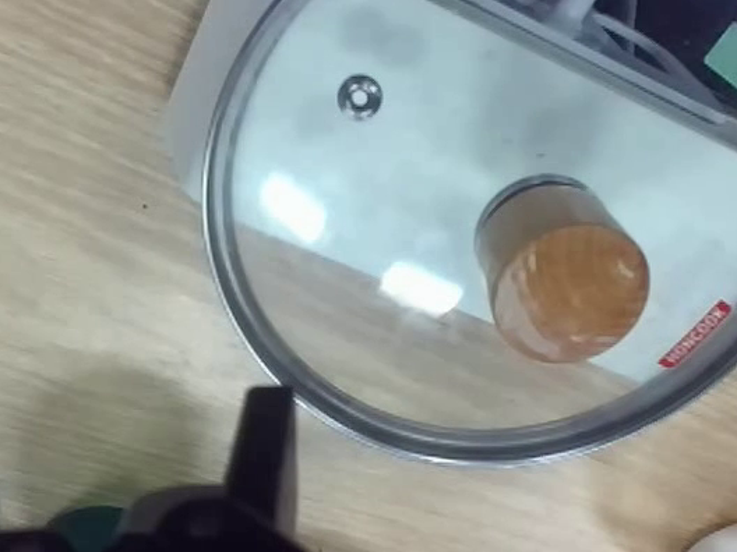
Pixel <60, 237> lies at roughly 34.8 cm from the camera.
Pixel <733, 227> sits 30.0 cm from the camera.
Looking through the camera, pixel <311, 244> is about 29.2 cm away.
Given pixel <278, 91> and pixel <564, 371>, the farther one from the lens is pixel <564, 371>.
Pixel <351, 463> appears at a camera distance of 40.4 cm.
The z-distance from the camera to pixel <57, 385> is 37.5 cm.
